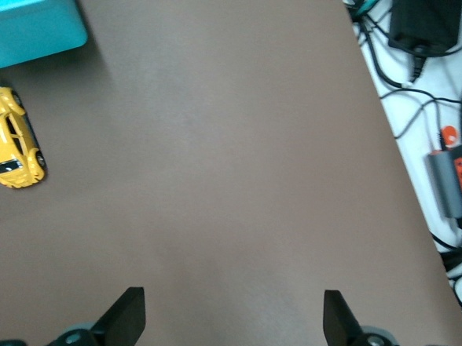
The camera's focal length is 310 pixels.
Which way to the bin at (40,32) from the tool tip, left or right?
left
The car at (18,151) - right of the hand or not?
no
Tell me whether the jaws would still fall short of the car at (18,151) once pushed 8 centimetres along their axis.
yes
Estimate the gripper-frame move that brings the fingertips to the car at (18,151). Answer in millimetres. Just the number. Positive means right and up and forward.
(-231, 90, 152)
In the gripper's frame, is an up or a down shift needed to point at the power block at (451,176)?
up
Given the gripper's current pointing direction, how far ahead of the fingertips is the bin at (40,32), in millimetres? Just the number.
136
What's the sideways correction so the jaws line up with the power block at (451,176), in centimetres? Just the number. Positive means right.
28
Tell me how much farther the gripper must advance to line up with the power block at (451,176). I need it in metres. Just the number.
0.25
